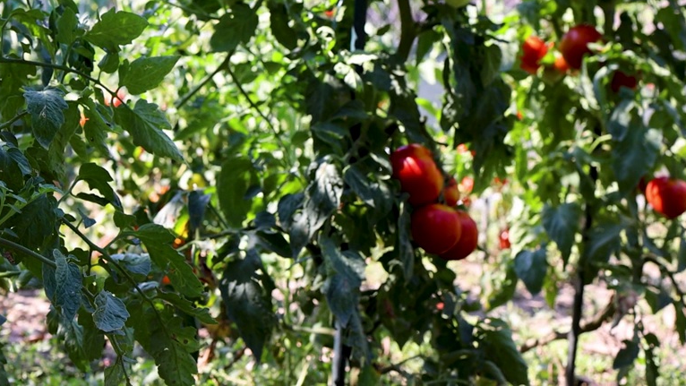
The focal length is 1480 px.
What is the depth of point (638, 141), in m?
2.234
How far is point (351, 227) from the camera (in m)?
1.943
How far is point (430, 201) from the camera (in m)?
1.946
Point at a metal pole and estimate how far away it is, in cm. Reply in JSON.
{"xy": [359, 1], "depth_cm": 199.7}
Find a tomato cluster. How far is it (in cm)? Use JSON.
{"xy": [428, 209], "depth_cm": 193.0}
